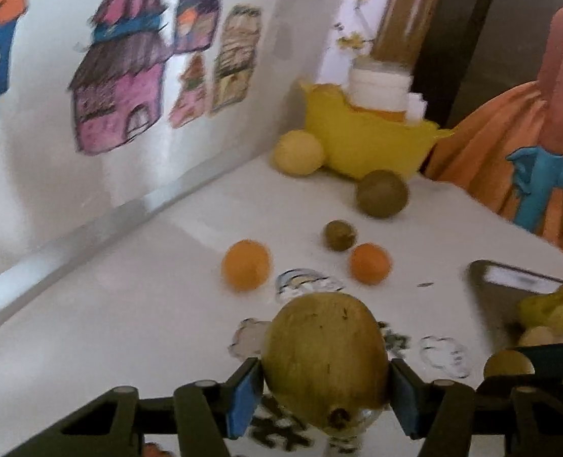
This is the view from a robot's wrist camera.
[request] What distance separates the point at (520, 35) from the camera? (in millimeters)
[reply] Depth: 601 millimetres.
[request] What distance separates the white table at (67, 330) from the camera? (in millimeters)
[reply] Depth: 180 millimetres.
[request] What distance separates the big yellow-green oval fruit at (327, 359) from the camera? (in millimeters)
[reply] Depth: 126 millimetres.
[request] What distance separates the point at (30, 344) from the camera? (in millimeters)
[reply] Depth: 163 millimetres.
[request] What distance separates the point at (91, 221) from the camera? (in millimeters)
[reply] Depth: 230 millimetres.
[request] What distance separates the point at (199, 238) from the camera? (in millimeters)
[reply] Depth: 292 millimetres.
